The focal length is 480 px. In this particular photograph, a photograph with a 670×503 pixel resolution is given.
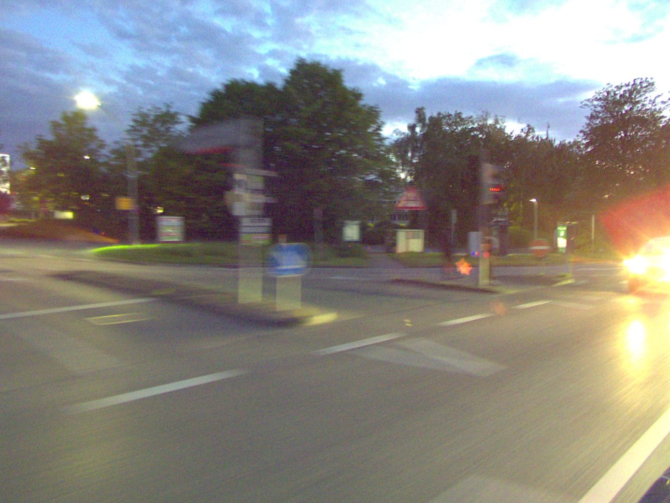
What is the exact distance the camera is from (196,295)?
422 inches

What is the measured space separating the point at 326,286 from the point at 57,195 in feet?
118

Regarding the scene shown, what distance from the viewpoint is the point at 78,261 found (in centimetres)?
2284

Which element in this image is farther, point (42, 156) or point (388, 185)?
point (42, 156)

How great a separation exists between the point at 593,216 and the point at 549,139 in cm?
3799

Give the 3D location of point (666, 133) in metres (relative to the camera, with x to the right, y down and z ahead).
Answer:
(32.83, -11.38, 50.88)

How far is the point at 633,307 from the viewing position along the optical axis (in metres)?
10.5

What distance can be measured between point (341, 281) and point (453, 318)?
6.65 meters

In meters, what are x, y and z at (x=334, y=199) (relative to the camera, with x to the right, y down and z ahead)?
(-0.08, -3.18, 30.94)

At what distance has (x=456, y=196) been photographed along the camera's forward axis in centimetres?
5332

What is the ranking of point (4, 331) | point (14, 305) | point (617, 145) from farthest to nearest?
point (617, 145) → point (14, 305) → point (4, 331)

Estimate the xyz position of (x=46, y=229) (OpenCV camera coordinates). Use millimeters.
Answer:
(-24477, -1717, 38577)

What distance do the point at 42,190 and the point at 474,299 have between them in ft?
136

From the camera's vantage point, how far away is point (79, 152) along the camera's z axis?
38973 mm

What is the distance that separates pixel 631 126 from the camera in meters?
50.5

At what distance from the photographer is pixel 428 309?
33.6 feet

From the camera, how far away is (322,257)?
2475 cm

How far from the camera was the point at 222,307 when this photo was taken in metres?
9.11

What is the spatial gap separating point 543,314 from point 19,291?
12.3 m

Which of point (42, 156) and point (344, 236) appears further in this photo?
point (42, 156)

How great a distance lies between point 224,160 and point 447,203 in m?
27.5

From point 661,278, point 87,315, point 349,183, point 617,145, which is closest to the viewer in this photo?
point 87,315

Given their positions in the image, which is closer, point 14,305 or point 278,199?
point 14,305
